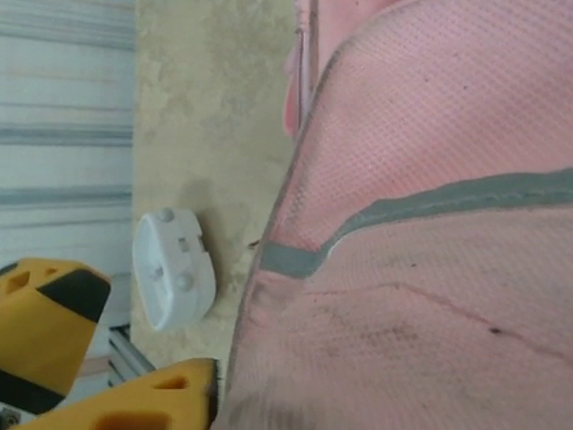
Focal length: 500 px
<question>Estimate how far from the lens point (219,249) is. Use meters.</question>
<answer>0.412 meters.</answer>
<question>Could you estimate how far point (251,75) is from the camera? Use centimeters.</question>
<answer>35.8 centimeters.</answer>
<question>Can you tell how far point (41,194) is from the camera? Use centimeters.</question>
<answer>55.7 centimeters.</answer>
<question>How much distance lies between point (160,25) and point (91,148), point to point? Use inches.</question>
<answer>7.4 inches.</answer>
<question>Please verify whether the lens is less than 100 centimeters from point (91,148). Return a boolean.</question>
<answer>True</answer>
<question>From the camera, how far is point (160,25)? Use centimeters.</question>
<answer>47.1 centimeters.</answer>
